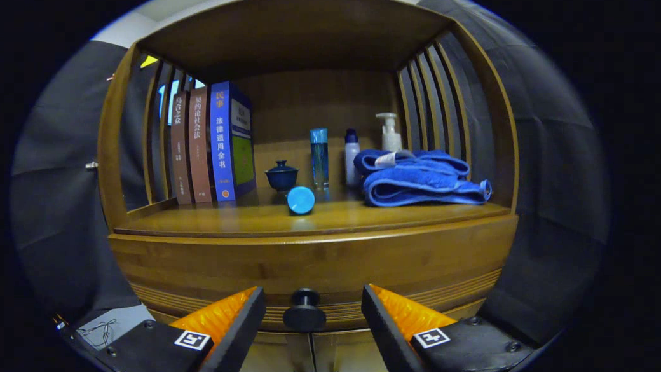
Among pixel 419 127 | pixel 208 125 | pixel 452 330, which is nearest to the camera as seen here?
pixel 452 330

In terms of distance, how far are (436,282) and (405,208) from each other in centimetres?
10.4

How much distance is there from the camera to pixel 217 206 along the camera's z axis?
29.3 cm

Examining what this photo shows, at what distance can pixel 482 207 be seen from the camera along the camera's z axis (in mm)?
212

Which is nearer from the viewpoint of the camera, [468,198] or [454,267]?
[454,267]

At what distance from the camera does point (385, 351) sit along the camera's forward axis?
0.070 meters

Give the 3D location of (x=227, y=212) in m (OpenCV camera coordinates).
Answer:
(-0.138, 0.038, 0.256)

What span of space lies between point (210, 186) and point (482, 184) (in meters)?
0.436

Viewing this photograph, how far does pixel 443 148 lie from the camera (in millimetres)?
368

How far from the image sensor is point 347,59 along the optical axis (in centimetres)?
43.1

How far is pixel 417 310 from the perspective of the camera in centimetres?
9.0

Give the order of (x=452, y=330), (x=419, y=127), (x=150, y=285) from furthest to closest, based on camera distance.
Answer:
(x=419, y=127)
(x=150, y=285)
(x=452, y=330)

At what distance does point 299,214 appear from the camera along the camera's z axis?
0.753 feet

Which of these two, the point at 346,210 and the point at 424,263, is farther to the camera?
the point at 346,210

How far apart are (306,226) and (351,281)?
72 millimetres

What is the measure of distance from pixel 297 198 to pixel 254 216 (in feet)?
0.186

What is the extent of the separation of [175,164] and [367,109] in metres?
0.470

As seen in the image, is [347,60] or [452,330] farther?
[347,60]

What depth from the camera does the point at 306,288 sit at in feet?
0.537

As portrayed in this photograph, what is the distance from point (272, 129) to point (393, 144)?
0.291 meters

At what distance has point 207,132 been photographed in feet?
1.080

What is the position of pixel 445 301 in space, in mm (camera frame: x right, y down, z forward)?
(133, 139, 170)

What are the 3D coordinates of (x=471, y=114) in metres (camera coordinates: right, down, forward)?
(0.598, -0.364, 0.683)
